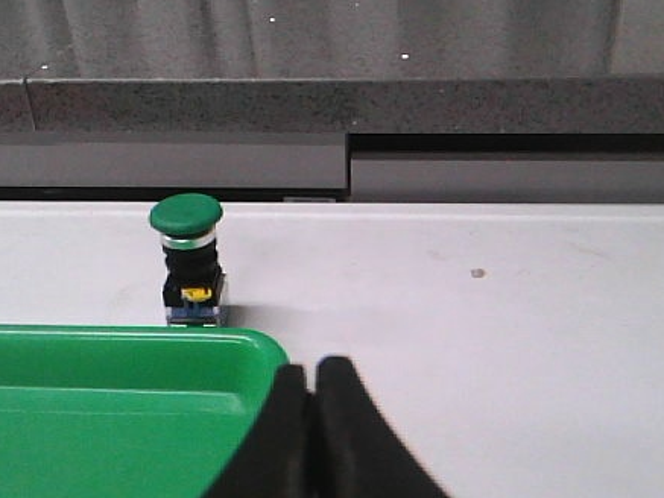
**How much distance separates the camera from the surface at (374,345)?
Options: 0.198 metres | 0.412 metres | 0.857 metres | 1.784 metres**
0.412 metres

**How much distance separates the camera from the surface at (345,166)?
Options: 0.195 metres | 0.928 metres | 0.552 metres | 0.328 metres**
0.552 metres

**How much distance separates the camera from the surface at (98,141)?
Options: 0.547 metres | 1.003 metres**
0.547 metres

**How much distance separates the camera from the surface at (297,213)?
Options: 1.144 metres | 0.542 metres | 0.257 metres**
0.542 metres

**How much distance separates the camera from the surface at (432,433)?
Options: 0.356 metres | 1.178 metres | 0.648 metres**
0.356 metres

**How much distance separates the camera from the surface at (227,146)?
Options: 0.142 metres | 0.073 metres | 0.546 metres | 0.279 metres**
0.546 metres

